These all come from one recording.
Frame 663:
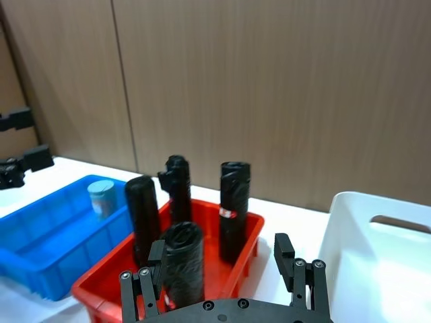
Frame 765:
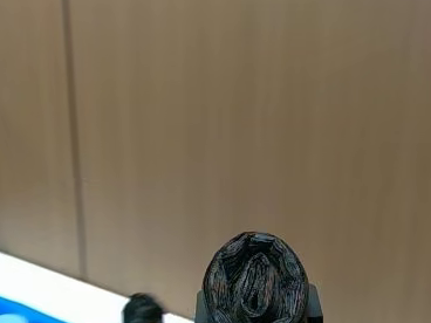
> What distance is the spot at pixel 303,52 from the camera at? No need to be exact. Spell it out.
forty-seven centimetres
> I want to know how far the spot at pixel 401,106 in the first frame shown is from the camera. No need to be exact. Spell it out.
forty-four centimetres
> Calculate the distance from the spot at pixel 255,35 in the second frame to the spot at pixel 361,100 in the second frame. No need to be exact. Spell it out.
thirteen centimetres
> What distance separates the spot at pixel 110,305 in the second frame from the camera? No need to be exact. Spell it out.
sixty-seven centimetres
